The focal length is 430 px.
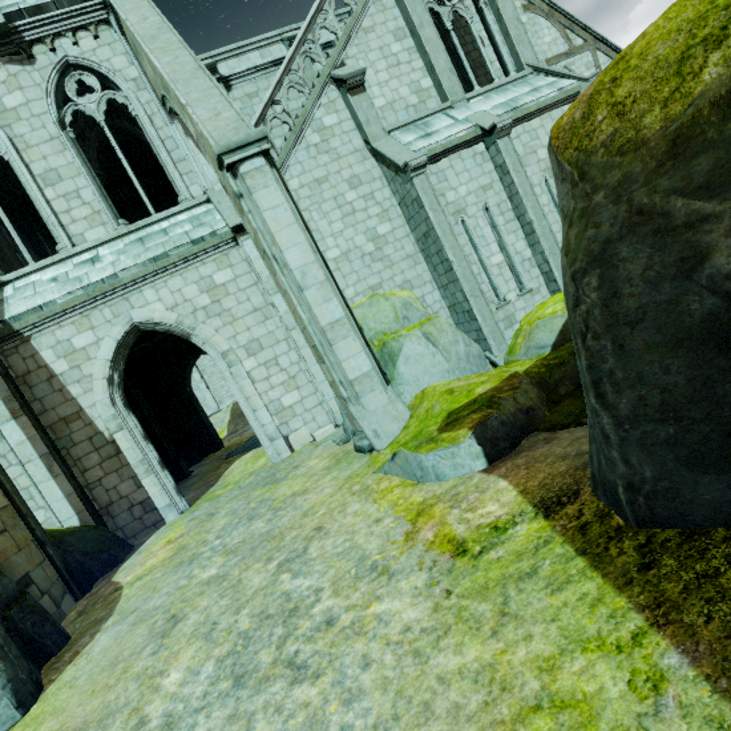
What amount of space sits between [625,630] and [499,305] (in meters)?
12.2

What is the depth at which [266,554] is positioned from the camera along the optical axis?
18.4 ft

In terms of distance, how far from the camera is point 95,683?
15.0 feet

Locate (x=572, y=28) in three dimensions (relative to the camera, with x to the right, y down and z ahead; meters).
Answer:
(9.31, -15.10, 19.56)

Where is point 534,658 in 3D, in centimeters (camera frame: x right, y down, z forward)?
(96, 165, 232)

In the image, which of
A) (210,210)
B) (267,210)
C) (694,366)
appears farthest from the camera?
(210,210)

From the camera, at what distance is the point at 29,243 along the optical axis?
16612 mm

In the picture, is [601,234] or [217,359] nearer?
[601,234]

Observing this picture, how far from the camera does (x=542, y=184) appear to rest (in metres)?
14.1

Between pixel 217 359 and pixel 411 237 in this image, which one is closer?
pixel 217 359

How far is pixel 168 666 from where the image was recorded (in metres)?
4.16

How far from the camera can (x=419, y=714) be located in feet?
7.68

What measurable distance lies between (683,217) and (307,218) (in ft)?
39.8

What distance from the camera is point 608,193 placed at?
262 centimetres

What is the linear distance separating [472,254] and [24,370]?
12.4 m

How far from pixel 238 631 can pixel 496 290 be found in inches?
476

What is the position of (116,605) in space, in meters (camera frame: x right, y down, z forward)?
(-3.95, 3.82, 6.68)

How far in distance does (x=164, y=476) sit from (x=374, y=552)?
842 centimetres

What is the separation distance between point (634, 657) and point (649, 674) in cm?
11

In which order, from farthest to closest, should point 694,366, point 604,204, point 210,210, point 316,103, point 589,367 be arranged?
1. point 316,103
2. point 210,210
3. point 589,367
4. point 604,204
5. point 694,366

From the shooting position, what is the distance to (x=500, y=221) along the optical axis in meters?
13.7

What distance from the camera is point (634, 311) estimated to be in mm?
2612

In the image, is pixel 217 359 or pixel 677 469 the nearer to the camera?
pixel 677 469
